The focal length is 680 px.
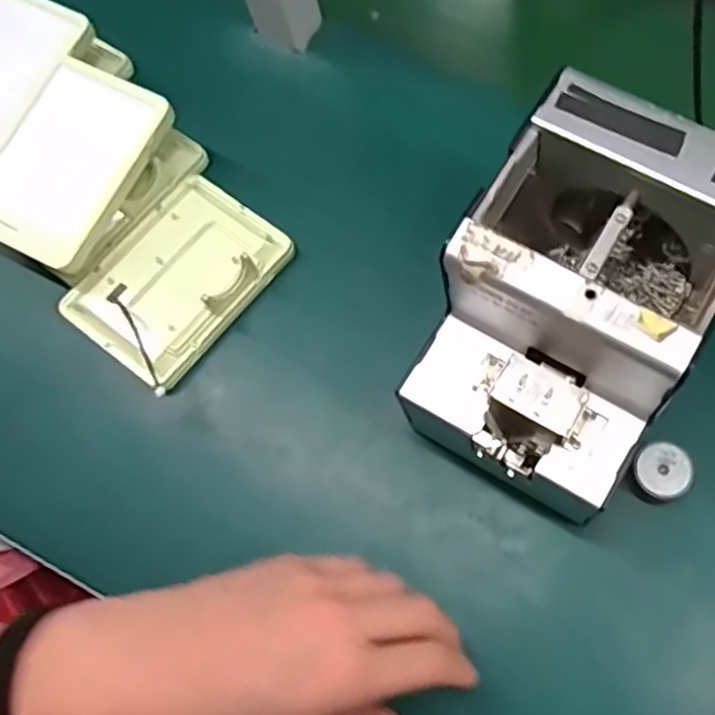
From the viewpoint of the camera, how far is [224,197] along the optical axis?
50.9cm

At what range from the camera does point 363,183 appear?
56.5 centimetres

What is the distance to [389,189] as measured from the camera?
56.3 cm

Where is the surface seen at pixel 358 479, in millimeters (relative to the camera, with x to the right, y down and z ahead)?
(3, 77, 429)

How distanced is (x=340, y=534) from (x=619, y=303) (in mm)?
220

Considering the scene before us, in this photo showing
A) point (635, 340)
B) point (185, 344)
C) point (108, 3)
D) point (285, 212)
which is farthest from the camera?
point (108, 3)

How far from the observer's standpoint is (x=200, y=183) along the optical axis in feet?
1.695

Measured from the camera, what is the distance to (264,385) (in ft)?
1.548

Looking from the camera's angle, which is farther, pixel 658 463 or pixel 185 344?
pixel 185 344

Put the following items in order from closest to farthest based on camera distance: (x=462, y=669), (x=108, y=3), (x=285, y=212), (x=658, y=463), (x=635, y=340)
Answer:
(x=635, y=340) < (x=462, y=669) < (x=658, y=463) < (x=285, y=212) < (x=108, y=3)

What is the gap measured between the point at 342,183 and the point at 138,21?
699 mm

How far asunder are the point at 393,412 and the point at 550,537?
12.9 centimetres

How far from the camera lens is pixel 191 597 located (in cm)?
31.2

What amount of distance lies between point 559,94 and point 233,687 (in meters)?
0.309

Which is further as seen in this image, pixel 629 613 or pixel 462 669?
pixel 629 613

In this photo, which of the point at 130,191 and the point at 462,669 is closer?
the point at 462,669

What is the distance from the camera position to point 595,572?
1.299 ft

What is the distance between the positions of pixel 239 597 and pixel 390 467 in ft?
0.479

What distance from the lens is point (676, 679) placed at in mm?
366

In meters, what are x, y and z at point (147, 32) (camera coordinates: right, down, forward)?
(-0.299, -0.478, 1.113)

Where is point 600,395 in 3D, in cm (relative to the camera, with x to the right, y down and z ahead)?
(13.0, 2.1, 34.7)

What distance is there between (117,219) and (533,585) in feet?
1.198

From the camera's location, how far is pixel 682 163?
1.005ft
